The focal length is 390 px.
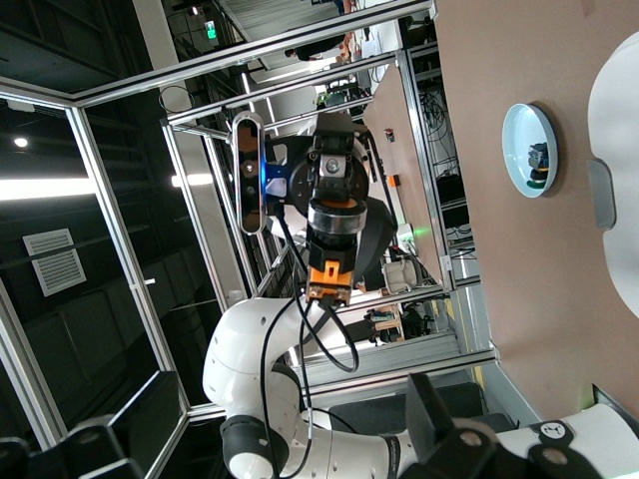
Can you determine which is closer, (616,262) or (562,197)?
(616,262)

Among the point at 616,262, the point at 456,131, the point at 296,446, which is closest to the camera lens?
the point at 616,262

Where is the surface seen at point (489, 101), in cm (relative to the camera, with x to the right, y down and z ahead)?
(39.1, -32.6, 89.5)

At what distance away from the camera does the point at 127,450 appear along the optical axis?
11.2cm

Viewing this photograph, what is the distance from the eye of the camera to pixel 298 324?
0.528 meters

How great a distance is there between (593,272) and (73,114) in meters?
1.447

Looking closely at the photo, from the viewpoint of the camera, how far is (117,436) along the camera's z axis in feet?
0.371

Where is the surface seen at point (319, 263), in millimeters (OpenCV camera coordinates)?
(-2, 20, 342)

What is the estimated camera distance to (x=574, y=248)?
0.692 meters

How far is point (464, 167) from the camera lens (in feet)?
3.899

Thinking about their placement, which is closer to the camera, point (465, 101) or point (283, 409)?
point (283, 409)

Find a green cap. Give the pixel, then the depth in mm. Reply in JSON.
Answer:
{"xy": [536, 184], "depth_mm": 723}

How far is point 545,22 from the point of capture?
61.7 cm

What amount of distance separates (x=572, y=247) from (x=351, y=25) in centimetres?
87.3

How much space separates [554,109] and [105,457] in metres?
0.763

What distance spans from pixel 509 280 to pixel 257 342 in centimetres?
80.0

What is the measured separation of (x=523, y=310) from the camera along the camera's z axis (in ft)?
3.289

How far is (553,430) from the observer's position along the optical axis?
670mm
